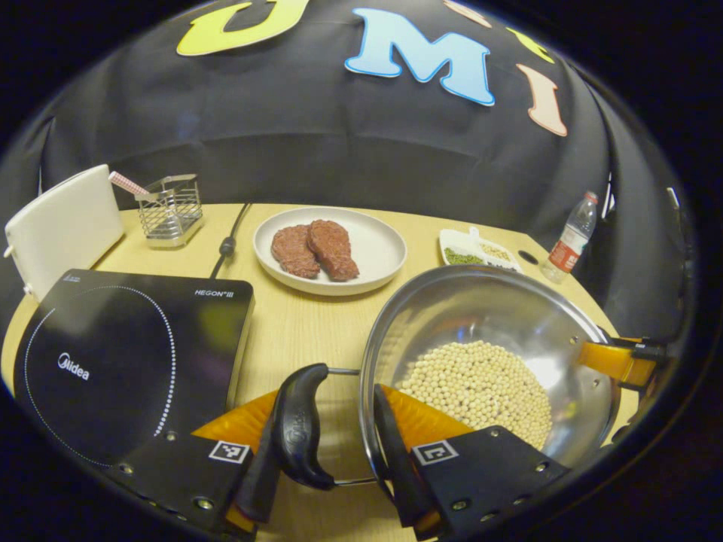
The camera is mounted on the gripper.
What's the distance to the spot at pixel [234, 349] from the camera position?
The spot at pixel [234, 349] lies at roughly 14.1 cm from the camera.
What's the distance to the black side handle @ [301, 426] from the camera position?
The black side handle @ [301, 426] lies at roughly 8.5 cm from the camera.
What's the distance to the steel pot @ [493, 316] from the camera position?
The steel pot @ [493, 316] lies at roughly 24.6 cm from the camera.
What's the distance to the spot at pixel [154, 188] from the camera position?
The spot at pixel [154, 188] lies at roughly 27.3 cm from the camera.
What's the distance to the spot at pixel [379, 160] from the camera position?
The spot at pixel [379, 160] lies at roughly 48.9 cm from the camera.
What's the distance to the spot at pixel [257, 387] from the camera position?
The spot at pixel [257, 387] lies at roughly 16.8 cm from the camera.
